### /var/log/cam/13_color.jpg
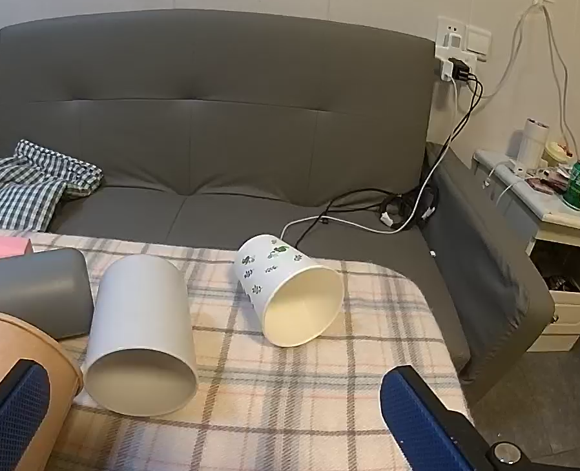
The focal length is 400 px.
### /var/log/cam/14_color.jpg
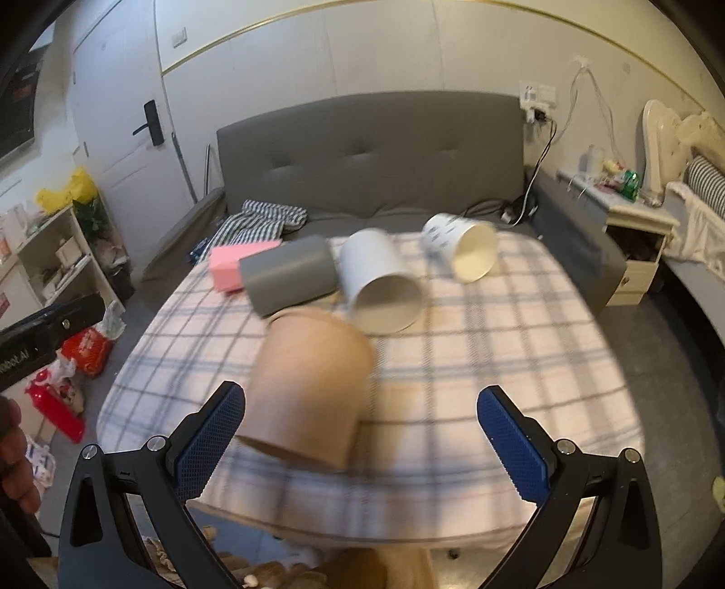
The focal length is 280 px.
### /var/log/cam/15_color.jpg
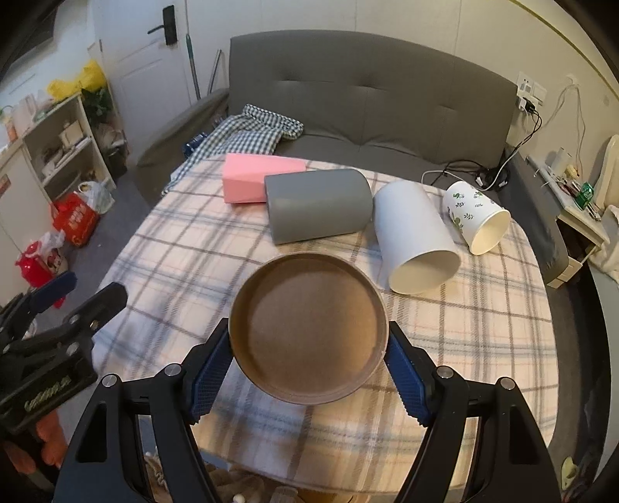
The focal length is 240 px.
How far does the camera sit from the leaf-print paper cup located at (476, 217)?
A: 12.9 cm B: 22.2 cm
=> B: 22.2 cm
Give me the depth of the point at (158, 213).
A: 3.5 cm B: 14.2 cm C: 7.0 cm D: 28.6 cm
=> D: 28.6 cm
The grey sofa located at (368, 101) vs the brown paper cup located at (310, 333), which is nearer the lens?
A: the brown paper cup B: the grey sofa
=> A: the brown paper cup
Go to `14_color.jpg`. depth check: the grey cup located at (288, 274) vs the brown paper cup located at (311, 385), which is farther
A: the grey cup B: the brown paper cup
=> A: the grey cup
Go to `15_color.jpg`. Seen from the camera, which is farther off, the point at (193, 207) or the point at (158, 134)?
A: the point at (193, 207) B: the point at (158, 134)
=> B: the point at (158, 134)
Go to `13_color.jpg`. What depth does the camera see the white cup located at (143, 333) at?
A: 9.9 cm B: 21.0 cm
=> B: 21.0 cm
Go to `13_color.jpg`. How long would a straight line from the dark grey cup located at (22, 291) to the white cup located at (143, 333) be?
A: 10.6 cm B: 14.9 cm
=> A: 10.6 cm
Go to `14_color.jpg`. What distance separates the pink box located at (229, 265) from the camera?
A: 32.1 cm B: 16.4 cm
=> A: 32.1 cm
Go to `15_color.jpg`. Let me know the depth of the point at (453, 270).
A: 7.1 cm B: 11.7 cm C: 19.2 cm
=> C: 19.2 cm
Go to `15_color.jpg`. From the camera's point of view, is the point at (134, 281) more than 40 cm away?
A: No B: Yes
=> A: No
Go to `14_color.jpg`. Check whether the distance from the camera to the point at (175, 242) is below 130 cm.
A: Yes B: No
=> A: Yes
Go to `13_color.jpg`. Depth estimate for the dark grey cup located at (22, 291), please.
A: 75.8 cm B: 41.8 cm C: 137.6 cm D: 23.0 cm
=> D: 23.0 cm
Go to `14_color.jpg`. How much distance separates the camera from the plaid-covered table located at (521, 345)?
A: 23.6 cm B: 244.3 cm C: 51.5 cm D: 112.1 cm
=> A: 23.6 cm
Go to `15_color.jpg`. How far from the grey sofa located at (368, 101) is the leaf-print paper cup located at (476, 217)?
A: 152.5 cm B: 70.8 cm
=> B: 70.8 cm
